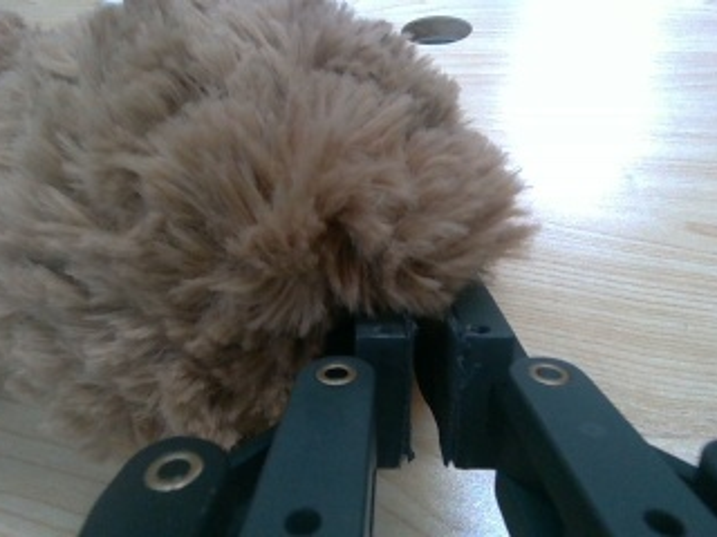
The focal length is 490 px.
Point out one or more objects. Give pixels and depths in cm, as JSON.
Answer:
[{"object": "teddy bear", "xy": [200, 213], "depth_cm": 7.1}]

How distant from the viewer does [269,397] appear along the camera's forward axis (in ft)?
0.277

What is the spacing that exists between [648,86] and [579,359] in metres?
0.195

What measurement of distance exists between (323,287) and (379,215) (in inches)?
0.57

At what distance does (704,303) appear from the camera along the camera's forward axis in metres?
0.168

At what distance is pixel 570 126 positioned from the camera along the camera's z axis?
249 mm

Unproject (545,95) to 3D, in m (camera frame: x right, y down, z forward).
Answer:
(0.106, -0.098, 0.271)

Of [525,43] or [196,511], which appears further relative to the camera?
[525,43]

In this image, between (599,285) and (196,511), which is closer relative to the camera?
(196,511)

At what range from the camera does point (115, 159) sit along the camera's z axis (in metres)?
0.071

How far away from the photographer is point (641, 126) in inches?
9.55

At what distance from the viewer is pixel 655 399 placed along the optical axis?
0.146 m

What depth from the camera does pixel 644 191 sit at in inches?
8.27

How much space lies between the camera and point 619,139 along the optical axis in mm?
237

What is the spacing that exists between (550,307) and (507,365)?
110 mm

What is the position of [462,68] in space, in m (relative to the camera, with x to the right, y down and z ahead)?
(0.065, -0.126, 0.303)

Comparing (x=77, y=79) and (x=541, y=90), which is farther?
(x=541, y=90)

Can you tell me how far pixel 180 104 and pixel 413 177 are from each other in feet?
0.122
